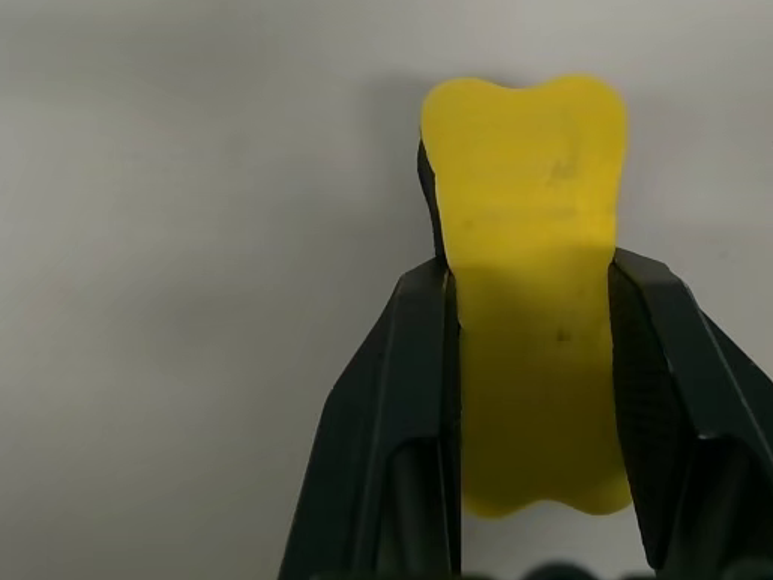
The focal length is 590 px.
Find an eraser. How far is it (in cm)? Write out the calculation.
Pixel: (530, 253)
Edge pixels: (522, 90), (528, 504)
Span in the image = sqrt((528 - 522)^2 + (504 - 90)^2) = 414 px
Physical span ≈ 6.2 cm
Depth = focal length * physical span / span in the image = 590 * 6.2 / 414 = 8.8 cm
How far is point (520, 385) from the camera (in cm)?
8.6
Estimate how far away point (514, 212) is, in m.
0.089
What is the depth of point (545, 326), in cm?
8.7
